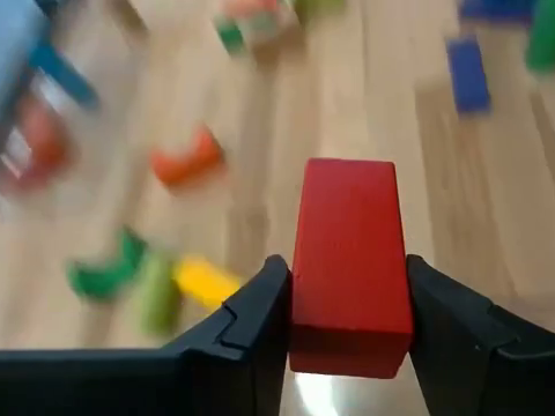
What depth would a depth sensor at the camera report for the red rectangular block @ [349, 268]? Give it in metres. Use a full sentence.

From the lens, the red rectangular block @ [349, 268] is about 0.091 metres away.

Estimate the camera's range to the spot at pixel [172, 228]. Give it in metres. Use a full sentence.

The range from the camera to the spot at pixel [172, 228] is 0.349 metres.

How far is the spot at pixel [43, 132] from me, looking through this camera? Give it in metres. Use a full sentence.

The photo places the spot at pixel [43, 132] at a depth of 0.429 metres.

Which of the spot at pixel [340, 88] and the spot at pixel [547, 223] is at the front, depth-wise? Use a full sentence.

Of the spot at pixel [340, 88] and the spot at pixel [547, 223], nearest the camera position is the spot at pixel [547, 223].

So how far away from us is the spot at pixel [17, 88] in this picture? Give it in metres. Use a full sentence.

Measured from the camera, the spot at pixel [17, 88] is 0.519 metres away.

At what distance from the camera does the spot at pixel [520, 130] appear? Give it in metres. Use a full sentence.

The estimated depth of the spot at pixel [520, 130] from the camera is 0.283 metres.

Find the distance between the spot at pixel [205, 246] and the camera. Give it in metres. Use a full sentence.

The distance from the camera to the spot at pixel [205, 246] is 0.329 metres.

